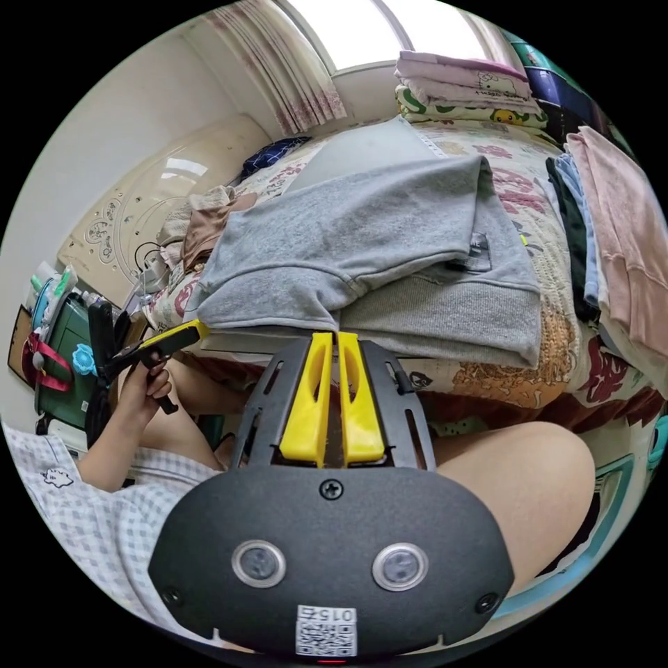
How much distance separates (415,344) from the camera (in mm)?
230

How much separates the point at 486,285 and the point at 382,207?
21.7 centimetres

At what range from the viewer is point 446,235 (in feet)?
0.79

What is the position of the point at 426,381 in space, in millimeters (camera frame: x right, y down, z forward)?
(147, 68, 279)

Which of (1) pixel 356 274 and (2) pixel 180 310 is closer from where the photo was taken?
(1) pixel 356 274

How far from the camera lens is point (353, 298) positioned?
27.1 centimetres

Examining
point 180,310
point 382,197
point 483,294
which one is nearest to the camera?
point 483,294

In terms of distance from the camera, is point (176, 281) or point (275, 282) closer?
point (275, 282)

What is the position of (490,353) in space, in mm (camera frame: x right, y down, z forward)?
(185, 18, 182)

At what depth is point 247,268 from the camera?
339mm

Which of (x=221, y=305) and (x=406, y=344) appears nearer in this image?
(x=406, y=344)

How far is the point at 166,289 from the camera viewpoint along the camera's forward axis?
0.73 metres

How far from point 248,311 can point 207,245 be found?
59.6 centimetres

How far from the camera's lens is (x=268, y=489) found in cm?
4.4

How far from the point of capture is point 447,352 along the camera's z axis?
0.689ft

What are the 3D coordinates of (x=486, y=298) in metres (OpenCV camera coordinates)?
(0.195, -0.050, 0.197)

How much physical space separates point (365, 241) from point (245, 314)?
0.23 meters

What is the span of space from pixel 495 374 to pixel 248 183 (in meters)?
1.73

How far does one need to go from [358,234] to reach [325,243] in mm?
57

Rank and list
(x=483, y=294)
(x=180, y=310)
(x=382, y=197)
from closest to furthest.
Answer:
(x=483, y=294), (x=382, y=197), (x=180, y=310)

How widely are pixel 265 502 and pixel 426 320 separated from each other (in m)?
0.24

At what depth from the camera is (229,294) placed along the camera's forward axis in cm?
33.8

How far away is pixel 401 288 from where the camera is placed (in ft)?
0.83
